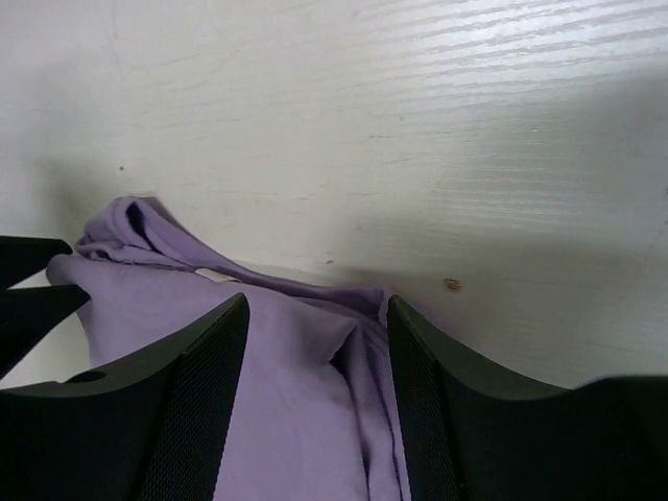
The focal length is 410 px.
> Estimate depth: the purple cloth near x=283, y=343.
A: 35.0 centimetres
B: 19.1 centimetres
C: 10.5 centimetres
B
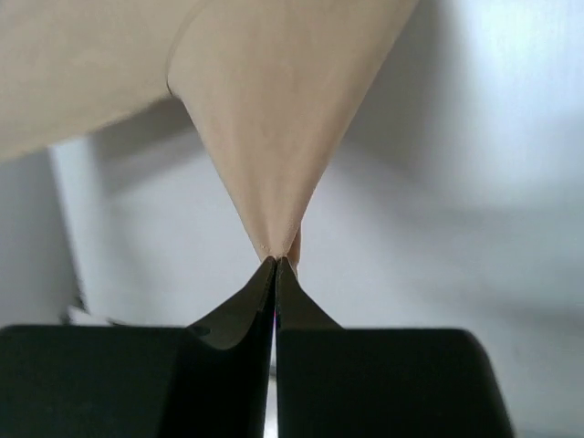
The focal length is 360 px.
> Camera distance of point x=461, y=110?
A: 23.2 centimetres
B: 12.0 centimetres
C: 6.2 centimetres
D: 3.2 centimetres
A
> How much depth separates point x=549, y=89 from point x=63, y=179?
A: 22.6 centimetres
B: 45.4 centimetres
B
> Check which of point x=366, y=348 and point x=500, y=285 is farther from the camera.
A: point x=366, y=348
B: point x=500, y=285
B
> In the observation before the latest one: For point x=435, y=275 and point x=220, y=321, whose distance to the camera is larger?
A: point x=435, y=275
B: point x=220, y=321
A
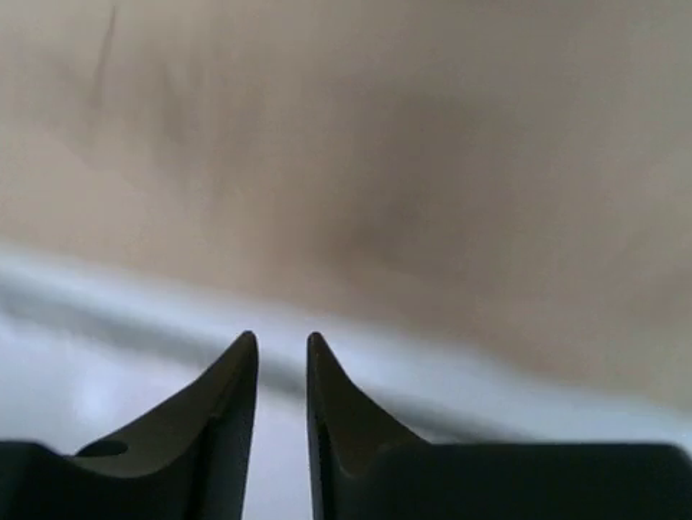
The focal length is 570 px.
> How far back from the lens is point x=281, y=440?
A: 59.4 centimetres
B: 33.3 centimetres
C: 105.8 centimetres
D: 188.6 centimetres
B
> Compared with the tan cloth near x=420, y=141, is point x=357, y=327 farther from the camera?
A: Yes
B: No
A
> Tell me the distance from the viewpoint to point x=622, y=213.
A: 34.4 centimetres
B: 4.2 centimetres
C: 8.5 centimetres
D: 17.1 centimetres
D
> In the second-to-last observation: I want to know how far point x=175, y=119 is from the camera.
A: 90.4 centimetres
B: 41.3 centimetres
B
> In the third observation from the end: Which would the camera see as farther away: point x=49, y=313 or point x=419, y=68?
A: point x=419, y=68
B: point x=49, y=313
B
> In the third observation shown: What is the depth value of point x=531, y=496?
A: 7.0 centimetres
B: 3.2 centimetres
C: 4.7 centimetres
B
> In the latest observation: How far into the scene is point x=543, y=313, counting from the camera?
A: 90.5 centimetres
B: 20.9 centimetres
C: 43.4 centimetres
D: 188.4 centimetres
B
